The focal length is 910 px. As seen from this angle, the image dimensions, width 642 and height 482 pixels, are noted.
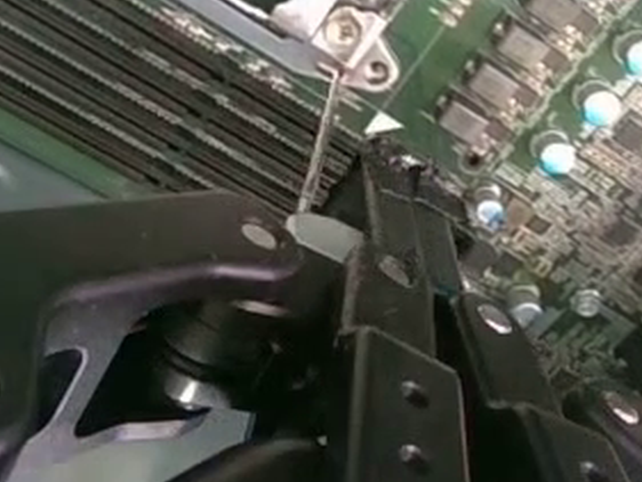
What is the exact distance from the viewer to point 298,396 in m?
0.11

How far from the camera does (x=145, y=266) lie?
0.10 metres

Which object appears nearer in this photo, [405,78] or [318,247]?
[318,247]

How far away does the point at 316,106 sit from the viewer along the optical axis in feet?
0.68

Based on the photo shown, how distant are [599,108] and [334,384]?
0.13m

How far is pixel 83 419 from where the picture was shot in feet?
0.33

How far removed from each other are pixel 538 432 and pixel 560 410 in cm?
1.5

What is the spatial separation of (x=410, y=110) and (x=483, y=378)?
110 millimetres

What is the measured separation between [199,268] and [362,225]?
0.04m

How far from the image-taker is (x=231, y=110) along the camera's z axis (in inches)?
8.20

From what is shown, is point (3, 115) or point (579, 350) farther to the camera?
point (579, 350)

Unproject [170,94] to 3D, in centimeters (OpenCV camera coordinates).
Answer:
(-3.4, -3.3, 20.6)

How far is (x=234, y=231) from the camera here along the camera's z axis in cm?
10.9

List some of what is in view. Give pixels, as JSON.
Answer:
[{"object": "thin wire locking lever", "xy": [325, 115]}]

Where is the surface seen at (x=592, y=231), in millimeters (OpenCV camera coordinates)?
(68, -2, 225)

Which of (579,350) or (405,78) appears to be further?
(579,350)

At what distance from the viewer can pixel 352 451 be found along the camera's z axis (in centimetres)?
7.9

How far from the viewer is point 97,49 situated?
20.0 cm
